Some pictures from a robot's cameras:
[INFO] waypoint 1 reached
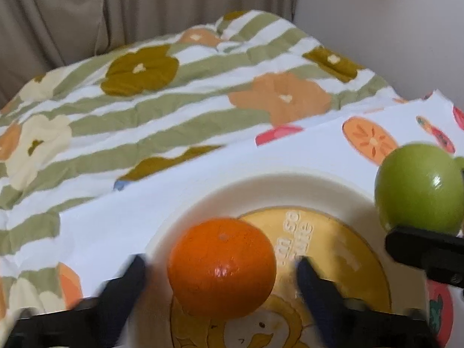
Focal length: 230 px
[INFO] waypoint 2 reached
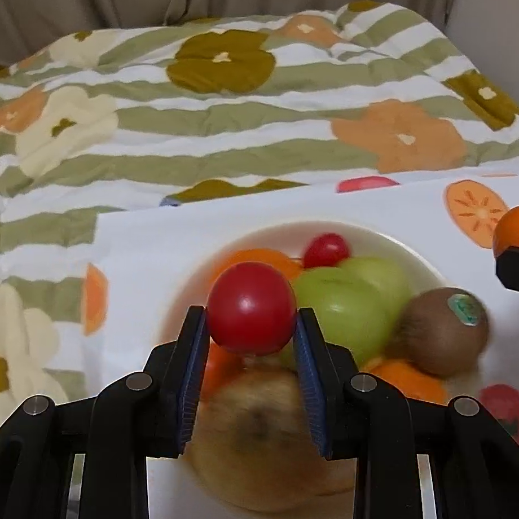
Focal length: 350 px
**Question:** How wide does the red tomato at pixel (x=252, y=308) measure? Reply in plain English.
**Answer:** For the red tomato at pixel (x=252, y=308), the width is 1.2 in.

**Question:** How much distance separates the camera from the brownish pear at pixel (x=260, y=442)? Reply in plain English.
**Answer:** The brownish pear at pixel (x=260, y=442) sits 4.9 in from the camera.

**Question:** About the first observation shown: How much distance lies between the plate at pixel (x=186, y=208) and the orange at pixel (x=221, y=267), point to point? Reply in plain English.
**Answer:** A string stretched from the plate at pixel (x=186, y=208) to the orange at pixel (x=221, y=267) would measure 2.1 in.

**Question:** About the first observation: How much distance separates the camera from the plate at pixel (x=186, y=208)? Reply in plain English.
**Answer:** The plate at pixel (x=186, y=208) sits 5.7 in from the camera.

